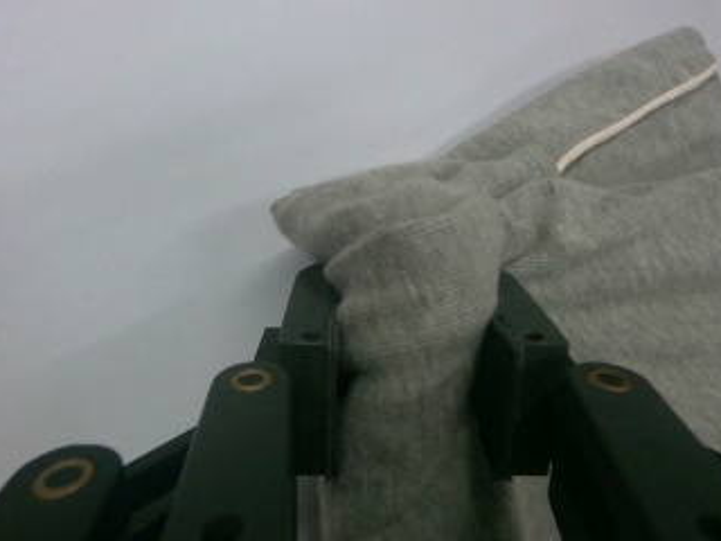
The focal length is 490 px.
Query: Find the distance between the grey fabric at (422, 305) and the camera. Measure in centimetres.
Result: 8.1
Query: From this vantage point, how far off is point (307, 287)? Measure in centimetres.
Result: 9.4
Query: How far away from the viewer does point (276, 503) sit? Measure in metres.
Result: 0.051
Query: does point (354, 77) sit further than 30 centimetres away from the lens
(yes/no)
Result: no
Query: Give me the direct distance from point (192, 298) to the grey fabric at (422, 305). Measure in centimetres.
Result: 6.6
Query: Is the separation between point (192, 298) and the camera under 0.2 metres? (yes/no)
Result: yes
